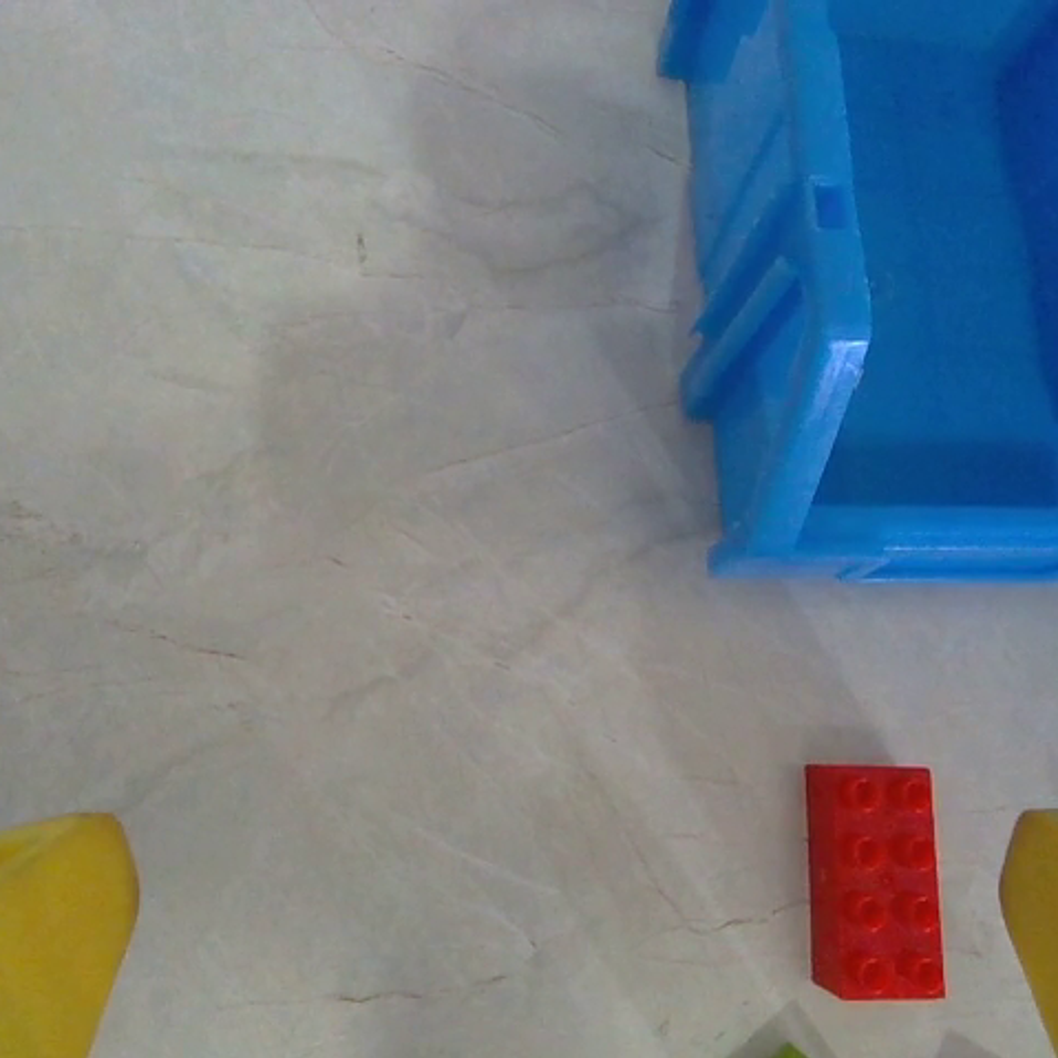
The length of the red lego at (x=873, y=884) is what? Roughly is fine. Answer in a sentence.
The longest measurement of the red lego at (x=873, y=884) is around 0.06 metres.

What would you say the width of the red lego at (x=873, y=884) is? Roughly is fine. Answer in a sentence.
Edge to edge, the red lego at (x=873, y=884) spans 0.04 metres.

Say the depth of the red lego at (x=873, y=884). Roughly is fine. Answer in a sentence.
The distance from the camera to the red lego at (x=873, y=884) is 0.25 metres.

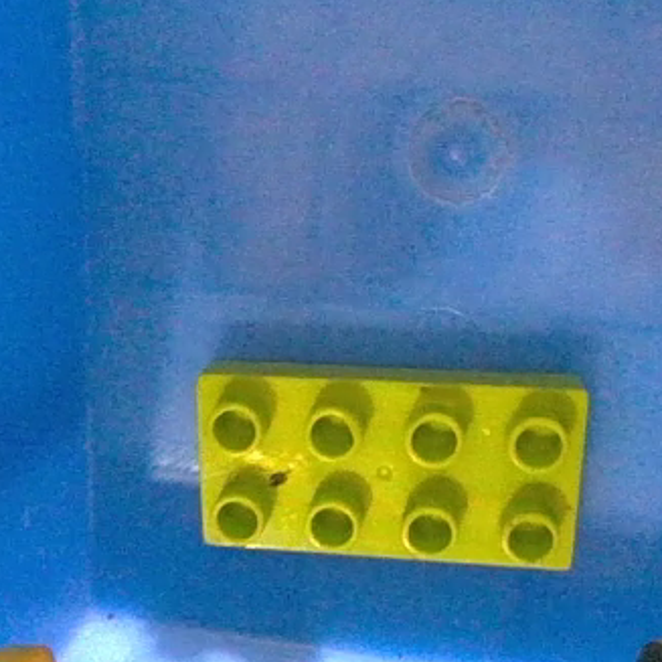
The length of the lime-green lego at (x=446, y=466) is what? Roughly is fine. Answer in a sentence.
The longest measurement of the lime-green lego at (x=446, y=466) is around 0.06 metres.

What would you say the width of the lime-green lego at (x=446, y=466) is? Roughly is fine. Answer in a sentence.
Edge to edge, the lime-green lego at (x=446, y=466) spans 0.03 metres.

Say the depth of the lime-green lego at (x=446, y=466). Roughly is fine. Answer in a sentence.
The distance from the camera to the lime-green lego at (x=446, y=466) is 0.13 metres.

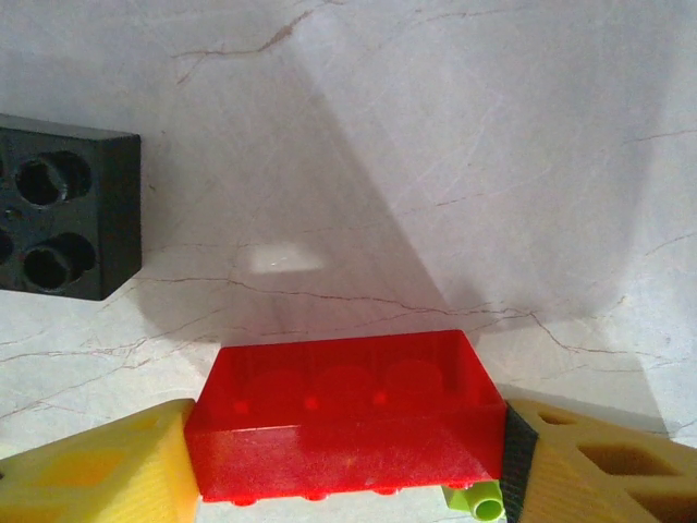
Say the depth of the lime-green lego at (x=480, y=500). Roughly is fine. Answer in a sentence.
The distance from the camera to the lime-green lego at (x=480, y=500) is 0.11 metres.

